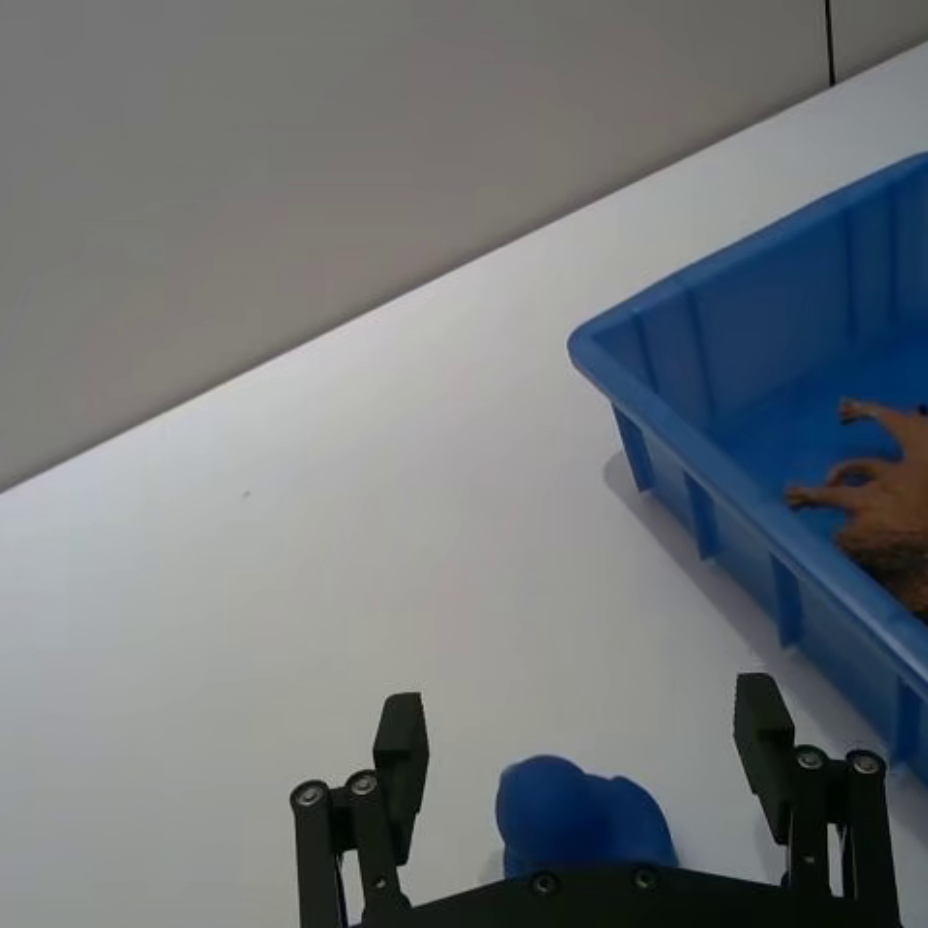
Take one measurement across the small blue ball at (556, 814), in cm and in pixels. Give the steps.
Real size ≈ 4.1 cm
Opposite edges: (495, 819), (657, 806)
Size in pixels = sqrt((657 - 495)^2 + (819 - 806)^2) = 163 px
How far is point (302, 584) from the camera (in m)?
0.323
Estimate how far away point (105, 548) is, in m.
0.384
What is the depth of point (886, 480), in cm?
23.7
